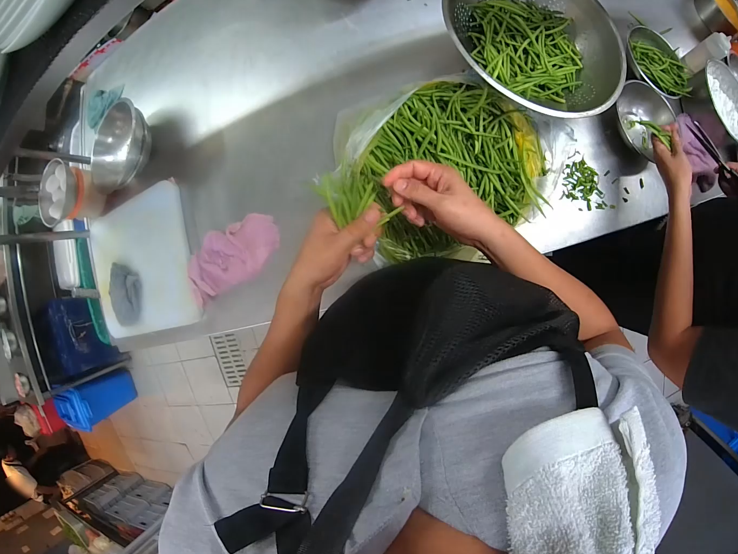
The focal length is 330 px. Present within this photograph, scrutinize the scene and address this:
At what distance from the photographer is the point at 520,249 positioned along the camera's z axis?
1.196ft

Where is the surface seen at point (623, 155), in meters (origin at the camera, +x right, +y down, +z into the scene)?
(0.516, -0.235, 0.490)

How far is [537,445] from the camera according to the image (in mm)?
131

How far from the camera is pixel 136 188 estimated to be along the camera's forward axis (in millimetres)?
689

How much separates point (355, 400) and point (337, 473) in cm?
6.3

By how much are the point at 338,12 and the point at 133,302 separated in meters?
0.88

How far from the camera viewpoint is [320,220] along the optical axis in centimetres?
39.7

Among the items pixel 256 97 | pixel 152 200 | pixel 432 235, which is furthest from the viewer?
pixel 152 200

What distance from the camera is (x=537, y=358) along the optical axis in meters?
0.20

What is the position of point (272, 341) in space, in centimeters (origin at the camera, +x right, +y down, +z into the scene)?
(-12.6, 8.6, 41.9)

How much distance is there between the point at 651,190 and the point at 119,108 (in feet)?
4.23

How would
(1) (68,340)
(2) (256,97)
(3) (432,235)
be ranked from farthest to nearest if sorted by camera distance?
(1) (68,340) > (2) (256,97) > (3) (432,235)

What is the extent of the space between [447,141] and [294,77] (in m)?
0.36

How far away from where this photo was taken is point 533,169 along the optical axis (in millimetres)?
497

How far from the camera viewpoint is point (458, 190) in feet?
1.18

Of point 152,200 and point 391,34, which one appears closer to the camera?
point 391,34

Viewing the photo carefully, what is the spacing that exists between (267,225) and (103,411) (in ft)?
7.77

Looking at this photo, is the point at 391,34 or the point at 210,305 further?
the point at 210,305

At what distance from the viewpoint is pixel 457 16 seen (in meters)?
0.44

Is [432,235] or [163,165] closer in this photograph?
[432,235]

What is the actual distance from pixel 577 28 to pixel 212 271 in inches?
36.14

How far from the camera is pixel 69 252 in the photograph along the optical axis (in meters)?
1.53

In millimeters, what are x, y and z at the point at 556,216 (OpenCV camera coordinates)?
(348, -107, 538)
